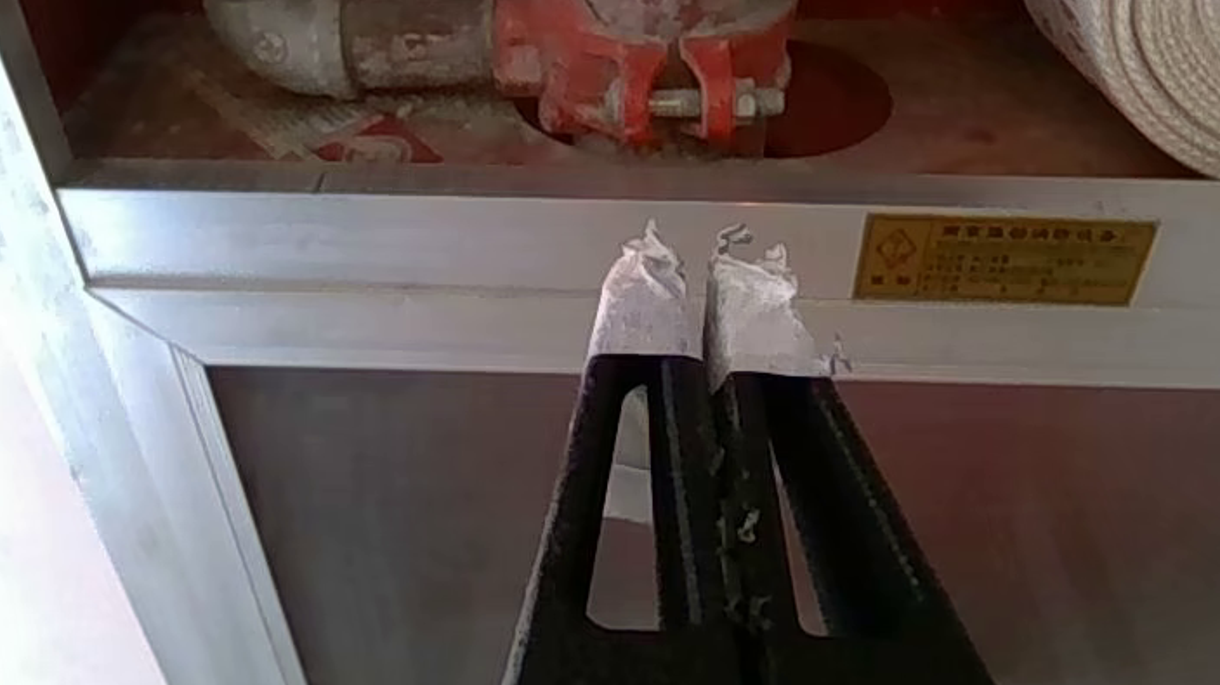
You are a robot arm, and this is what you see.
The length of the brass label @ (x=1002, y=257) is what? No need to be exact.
about 91mm
